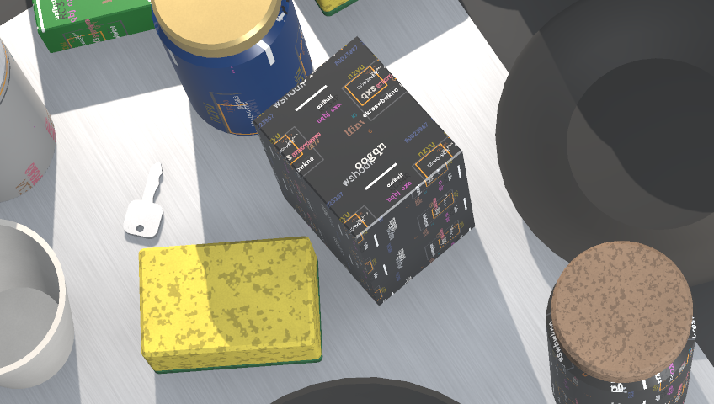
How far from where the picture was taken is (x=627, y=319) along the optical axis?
3.506ft

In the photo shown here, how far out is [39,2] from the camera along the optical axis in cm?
126.3

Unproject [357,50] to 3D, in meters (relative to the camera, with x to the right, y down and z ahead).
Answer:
(0.000, -0.071, 1.141)

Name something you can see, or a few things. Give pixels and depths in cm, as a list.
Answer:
- key [146,209]: 125.4 cm
- sponge [230,305]: 119.7 cm

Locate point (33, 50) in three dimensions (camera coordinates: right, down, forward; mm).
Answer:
(-172, -81, 1290)

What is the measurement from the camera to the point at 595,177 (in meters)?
1.24

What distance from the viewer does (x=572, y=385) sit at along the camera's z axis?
3.628 ft

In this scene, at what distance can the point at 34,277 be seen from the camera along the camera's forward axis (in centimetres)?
123.0

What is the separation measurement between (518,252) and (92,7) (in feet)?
0.83

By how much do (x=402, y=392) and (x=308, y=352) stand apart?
0.287ft

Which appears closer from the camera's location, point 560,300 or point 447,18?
point 560,300

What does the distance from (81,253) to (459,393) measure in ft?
0.69

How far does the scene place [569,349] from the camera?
42.04 inches

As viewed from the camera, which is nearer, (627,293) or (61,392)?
(627,293)

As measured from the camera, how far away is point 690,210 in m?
1.23

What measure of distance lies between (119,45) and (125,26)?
0.049 ft

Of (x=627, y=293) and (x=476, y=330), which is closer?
(x=627, y=293)

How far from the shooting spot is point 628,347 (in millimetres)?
1065
